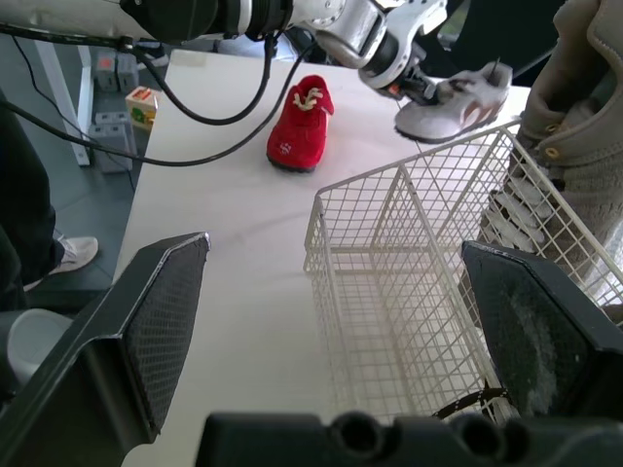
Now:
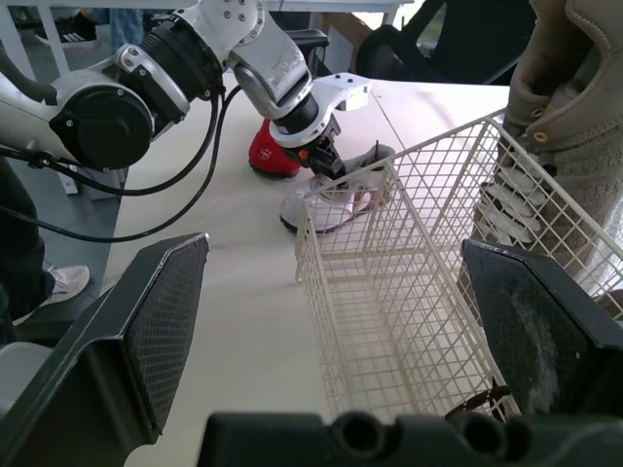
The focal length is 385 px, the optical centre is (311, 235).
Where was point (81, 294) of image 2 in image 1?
[89, 265]
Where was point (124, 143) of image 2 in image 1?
moved
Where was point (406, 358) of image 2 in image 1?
[405, 353]
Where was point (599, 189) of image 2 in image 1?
[603, 207]
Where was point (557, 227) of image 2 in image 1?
[560, 240]
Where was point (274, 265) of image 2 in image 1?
[284, 254]
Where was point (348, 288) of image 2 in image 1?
[353, 281]
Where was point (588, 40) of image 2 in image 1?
[607, 63]
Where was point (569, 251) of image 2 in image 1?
[570, 265]
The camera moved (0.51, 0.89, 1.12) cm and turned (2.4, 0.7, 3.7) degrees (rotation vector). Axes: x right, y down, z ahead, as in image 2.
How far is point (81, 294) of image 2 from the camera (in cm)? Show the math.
Match in image 1: (89, 265)
Lens distortion: small
With the camera's turn undone = (89, 265) rotated by (-2.4, -0.7, -3.7) degrees = (85, 296)
Parallax in x = 85 - 81 = 4 px, too small to triangulate
Depth ≈ 114.2 cm
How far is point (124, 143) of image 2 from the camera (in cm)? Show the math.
Match in image 1: it moved, so can't triangulate
Depth ≈ 27.0 cm
